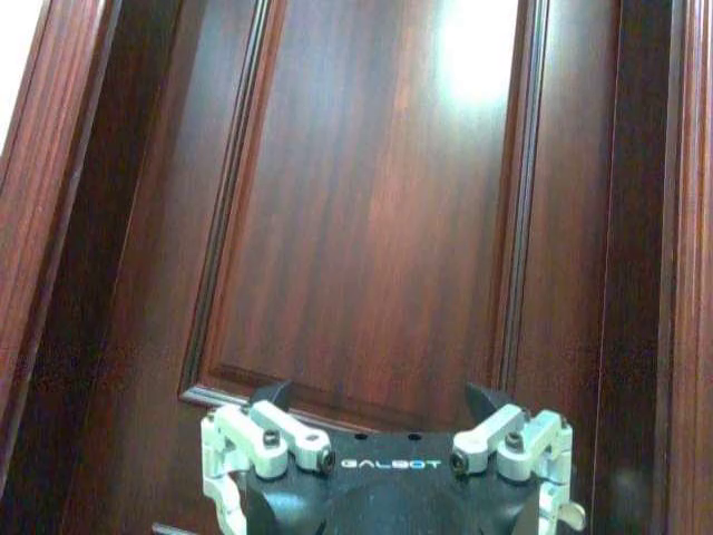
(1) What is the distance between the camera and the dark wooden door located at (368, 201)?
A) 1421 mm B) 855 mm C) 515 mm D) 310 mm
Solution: C) 515 mm
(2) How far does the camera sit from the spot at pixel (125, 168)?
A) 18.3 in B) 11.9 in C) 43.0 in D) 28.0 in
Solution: A) 18.3 in
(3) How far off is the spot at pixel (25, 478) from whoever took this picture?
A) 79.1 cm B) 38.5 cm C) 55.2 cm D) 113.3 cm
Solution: B) 38.5 cm
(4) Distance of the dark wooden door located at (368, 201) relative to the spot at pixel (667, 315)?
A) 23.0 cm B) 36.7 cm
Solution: B) 36.7 cm
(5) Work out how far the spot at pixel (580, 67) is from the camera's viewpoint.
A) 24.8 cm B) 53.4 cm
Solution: B) 53.4 cm
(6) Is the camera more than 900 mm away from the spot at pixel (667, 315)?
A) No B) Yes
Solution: A) No
